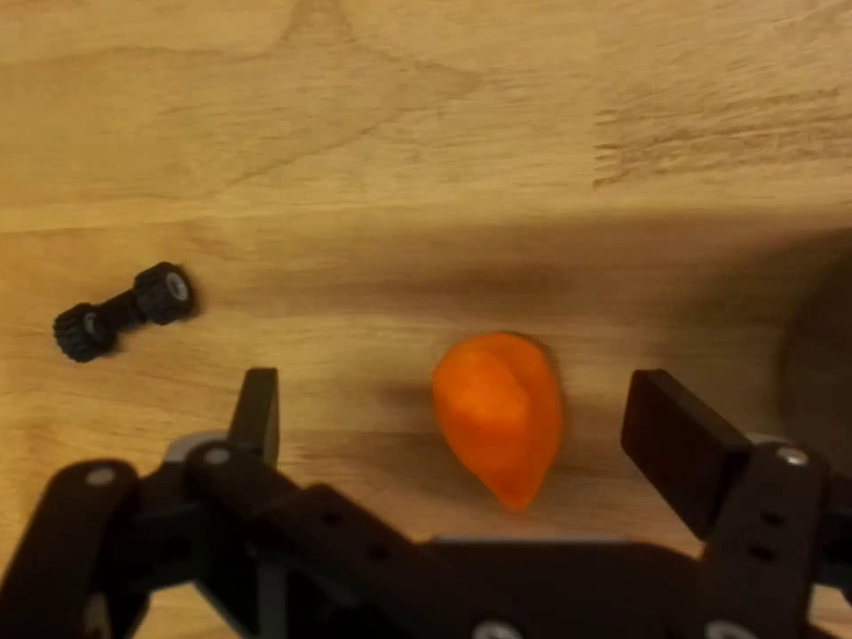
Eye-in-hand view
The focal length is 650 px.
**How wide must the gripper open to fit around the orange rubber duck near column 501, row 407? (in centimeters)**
3.8 cm

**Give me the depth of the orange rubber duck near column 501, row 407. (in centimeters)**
18.0 cm

